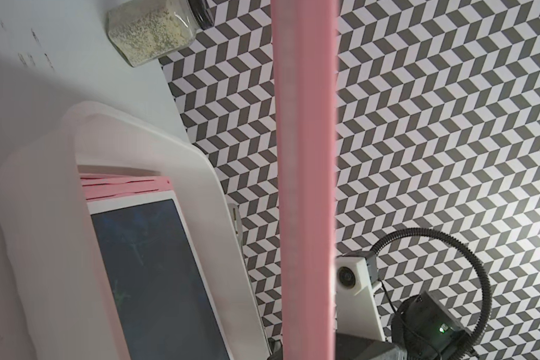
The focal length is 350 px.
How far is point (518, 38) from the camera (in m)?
0.57
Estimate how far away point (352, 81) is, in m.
0.60
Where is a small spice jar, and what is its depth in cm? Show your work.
Pixel: (155, 24)
Endpoints: (112, 41), (207, 3)
Span in pixels = √((207 − 112)² + (41 − 3)²) = 102 px
Real span ≈ 12.2 cm
Depth = focal length × real span ÷ span in pixels = 350 × 12.2 ÷ 102 = 41.9 cm
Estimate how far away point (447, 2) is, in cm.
55.8
